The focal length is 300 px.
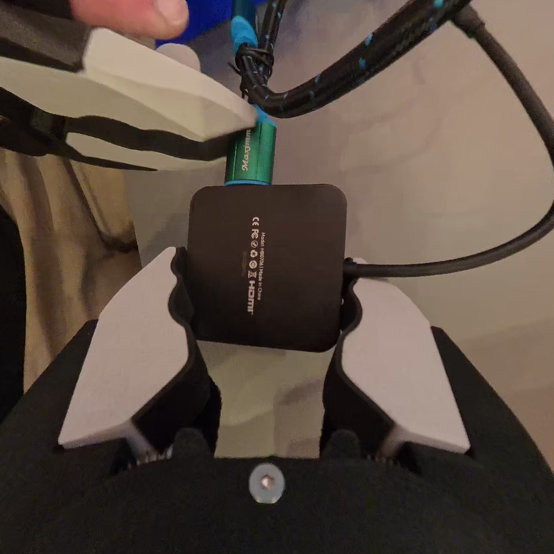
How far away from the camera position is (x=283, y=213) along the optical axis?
0.367 feet

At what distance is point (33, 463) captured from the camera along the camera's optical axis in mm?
53

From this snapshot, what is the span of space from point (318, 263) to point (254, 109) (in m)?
0.064

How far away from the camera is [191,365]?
7.3cm

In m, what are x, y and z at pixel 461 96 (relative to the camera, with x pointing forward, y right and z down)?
(0.207, 0.124, -0.122)

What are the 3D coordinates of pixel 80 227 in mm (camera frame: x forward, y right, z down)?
(296, -200, -50)

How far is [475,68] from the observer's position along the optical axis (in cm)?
20.7

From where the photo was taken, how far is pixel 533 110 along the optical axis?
0.115 meters

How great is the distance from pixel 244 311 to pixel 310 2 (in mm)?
264

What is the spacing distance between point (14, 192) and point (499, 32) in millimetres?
409

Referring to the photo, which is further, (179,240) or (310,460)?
(179,240)

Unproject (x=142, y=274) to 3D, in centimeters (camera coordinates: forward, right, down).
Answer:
(10.5, -4.8, -0.1)

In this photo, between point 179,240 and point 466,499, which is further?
point 179,240

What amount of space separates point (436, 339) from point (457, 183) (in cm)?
16.1

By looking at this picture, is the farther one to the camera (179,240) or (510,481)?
(179,240)

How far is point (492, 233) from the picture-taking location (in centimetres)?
19.6

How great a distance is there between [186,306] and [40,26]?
92 millimetres

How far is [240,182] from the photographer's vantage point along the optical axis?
0.118 metres

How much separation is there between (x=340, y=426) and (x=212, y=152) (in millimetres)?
114

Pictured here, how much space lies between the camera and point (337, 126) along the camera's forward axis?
22.4cm

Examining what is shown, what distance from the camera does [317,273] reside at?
0.108 m
